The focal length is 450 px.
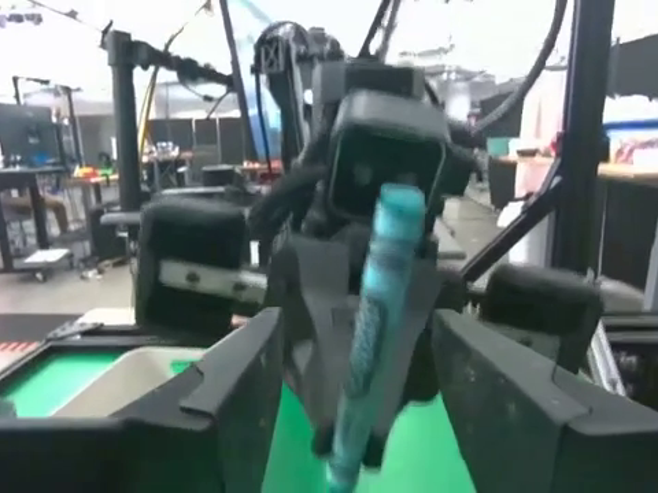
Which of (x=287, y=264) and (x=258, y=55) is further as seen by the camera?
(x=258, y=55)

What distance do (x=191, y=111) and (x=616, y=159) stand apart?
4857mm

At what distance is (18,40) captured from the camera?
4.762 meters

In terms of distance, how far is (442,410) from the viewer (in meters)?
0.480

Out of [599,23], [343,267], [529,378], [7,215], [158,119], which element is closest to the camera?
[529,378]

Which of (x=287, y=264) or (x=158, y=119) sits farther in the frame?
(x=158, y=119)

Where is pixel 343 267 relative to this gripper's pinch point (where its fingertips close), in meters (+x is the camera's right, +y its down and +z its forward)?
(-0.002, -0.012, 0.054)

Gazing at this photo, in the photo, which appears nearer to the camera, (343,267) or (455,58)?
(343,267)

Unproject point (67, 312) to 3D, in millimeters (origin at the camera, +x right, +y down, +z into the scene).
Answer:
(-1800, 458, 2995)

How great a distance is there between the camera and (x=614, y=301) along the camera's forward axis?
2.955 m

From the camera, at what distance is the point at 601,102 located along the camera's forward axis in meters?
0.532

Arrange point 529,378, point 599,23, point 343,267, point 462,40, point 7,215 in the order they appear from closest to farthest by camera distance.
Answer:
point 529,378
point 343,267
point 599,23
point 7,215
point 462,40

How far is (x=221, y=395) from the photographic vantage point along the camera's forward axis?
6.3 centimetres

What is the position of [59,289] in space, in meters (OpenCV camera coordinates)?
(-2.152, 0.344, 3.470)

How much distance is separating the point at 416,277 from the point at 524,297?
51 mm

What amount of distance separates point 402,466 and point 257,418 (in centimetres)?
37.1

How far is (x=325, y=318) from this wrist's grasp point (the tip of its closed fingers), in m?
0.038

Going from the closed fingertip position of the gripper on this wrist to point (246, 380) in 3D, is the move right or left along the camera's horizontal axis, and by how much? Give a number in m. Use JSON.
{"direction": "left", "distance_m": 0.021}

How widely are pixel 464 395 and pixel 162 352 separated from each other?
1.419 feet

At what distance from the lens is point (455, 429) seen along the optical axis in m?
0.092

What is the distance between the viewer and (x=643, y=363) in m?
0.605

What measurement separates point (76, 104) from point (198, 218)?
5741 mm

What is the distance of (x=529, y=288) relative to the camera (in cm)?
17.9

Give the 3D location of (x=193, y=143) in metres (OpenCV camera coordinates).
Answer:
(-1.735, -1.326, 5.658)

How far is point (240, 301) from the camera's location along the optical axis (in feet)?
0.617

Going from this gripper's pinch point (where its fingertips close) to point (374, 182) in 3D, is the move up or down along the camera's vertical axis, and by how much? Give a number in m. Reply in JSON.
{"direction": "up", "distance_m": 0.047}

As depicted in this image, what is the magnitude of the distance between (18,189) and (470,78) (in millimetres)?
4577
